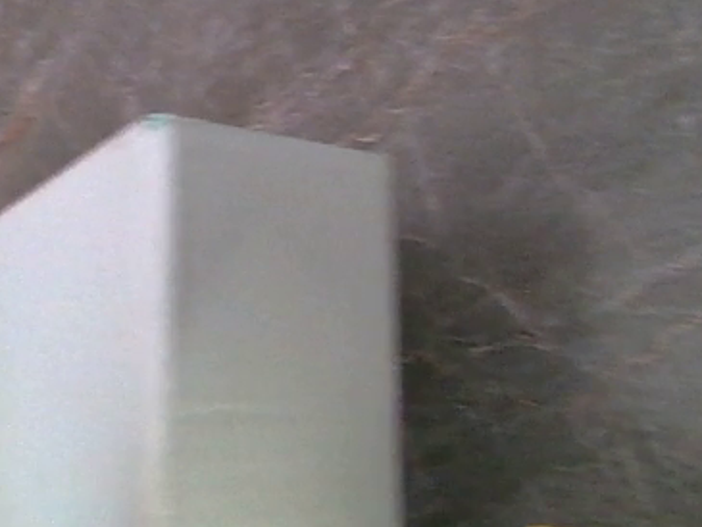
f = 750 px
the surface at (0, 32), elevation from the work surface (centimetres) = 0.0
